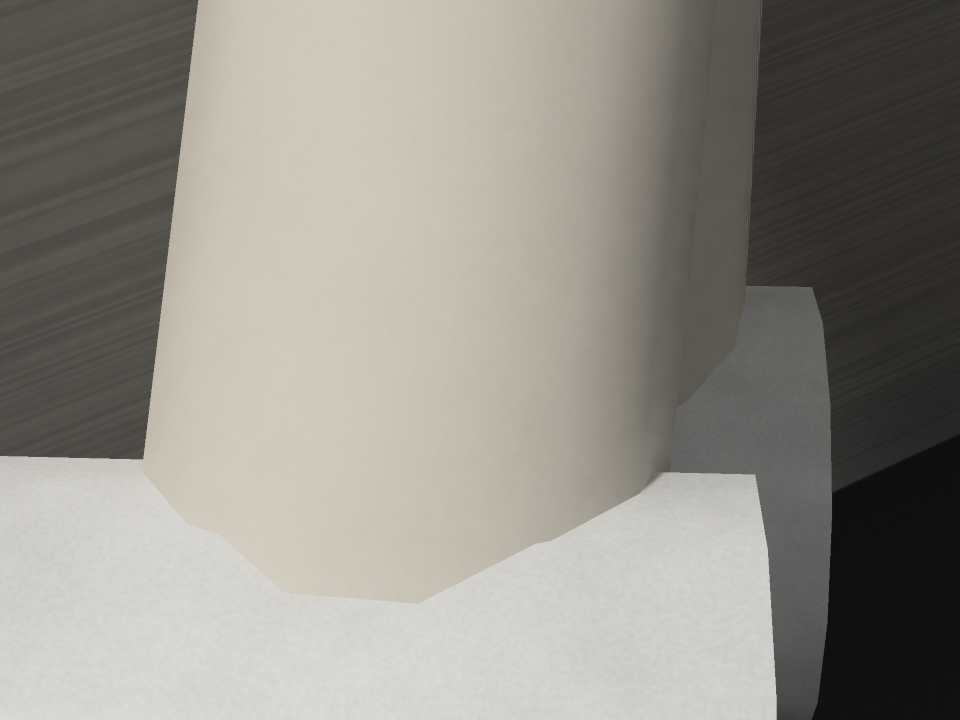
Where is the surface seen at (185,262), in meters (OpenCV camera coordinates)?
(-0.040, -0.013, 0.255)

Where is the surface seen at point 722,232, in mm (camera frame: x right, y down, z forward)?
(47, -25, 364)

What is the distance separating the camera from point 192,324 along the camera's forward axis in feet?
0.820

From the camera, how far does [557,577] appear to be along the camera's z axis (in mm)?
234

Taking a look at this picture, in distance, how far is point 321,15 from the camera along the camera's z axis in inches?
9.51

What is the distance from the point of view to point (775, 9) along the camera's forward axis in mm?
496

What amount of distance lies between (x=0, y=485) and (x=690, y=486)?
3.68 inches

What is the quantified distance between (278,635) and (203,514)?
22 mm

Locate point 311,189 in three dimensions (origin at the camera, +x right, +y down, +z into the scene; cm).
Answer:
(-2.2, -2.2, 23.9)

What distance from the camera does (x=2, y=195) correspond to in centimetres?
41.6

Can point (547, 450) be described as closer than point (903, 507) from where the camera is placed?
Yes

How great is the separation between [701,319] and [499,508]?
139mm

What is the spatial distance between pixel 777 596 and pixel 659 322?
12.9 cm

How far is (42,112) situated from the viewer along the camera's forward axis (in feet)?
1.332

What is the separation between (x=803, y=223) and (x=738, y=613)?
1.153 ft

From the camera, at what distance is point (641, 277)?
250 mm

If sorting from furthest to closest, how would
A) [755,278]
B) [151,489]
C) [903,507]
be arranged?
[903,507] → [755,278] → [151,489]

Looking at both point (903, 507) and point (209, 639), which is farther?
point (903, 507)

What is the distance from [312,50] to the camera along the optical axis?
242mm

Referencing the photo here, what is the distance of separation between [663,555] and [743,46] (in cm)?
14.5

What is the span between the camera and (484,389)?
23.6 centimetres

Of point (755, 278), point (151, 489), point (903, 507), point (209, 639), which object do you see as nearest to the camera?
point (209, 639)
